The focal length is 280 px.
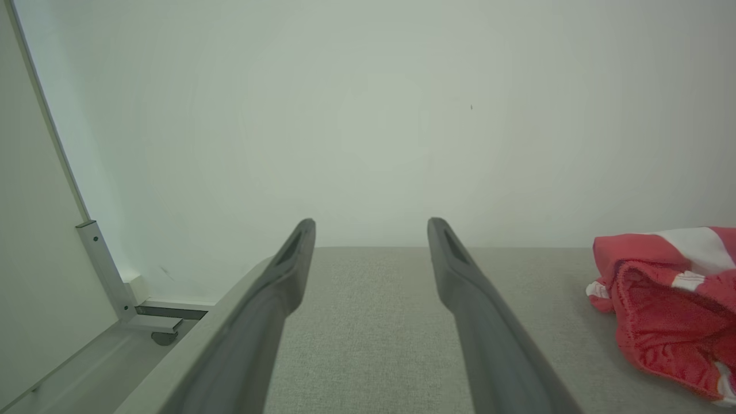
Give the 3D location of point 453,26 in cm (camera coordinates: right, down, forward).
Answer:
(16.9, -38.0, 53.8)

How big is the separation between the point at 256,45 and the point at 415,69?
1.139 feet

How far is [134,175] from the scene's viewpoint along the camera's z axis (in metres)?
0.744

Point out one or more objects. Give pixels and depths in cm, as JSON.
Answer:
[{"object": "metal frame post", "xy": [106, 269], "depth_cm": 74.7}]

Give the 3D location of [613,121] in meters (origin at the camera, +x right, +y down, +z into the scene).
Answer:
(0.501, -0.202, 0.551)

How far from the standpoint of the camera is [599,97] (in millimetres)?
541

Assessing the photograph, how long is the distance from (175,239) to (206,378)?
0.904m

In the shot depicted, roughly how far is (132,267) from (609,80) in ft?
4.340

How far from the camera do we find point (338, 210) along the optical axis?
0.694 metres

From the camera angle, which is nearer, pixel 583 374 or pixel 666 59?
pixel 583 374

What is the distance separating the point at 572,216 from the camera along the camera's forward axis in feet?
2.042

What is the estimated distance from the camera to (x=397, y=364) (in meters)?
0.282

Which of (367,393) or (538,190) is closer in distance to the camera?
(367,393)

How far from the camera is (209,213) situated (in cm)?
74.9

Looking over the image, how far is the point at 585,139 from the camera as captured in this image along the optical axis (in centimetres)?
56.9

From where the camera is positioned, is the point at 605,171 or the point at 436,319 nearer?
the point at 436,319

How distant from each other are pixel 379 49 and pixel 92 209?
2.824 feet

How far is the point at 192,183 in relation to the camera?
0.727 meters
